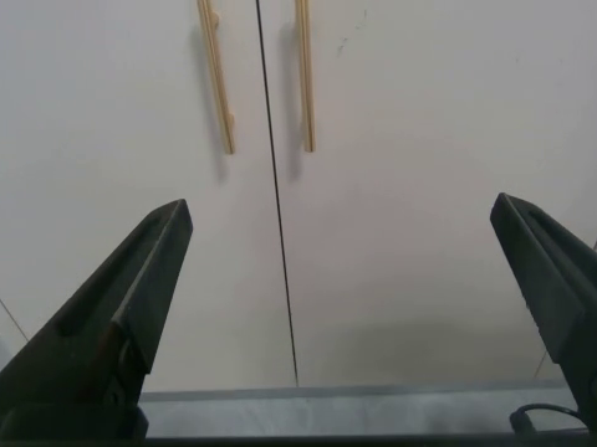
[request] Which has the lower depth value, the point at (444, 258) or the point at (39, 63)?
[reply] point at (39, 63)
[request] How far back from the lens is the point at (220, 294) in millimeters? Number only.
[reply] 567
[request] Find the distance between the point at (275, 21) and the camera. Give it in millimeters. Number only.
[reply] 361
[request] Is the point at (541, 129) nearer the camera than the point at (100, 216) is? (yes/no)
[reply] Yes
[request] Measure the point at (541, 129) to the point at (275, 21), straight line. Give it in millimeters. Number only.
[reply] 298
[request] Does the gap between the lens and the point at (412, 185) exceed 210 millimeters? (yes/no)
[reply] Yes
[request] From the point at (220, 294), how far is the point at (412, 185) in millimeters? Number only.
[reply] 299
